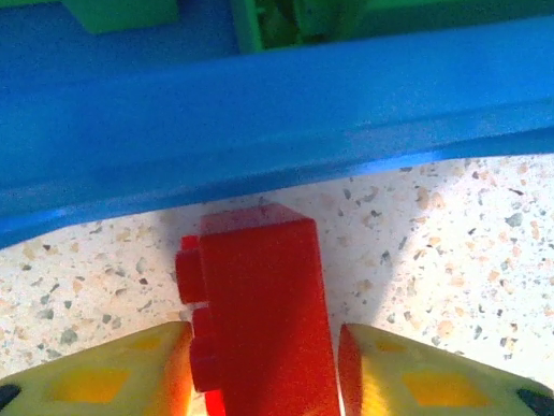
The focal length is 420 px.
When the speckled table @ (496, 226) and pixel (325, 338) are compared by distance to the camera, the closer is pixel (325, 338).
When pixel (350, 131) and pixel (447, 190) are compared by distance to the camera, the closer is pixel (350, 131).
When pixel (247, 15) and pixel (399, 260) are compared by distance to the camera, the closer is pixel (247, 15).
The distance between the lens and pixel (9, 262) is nine centimetres.
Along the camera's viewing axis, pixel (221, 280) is seven centimetres out.
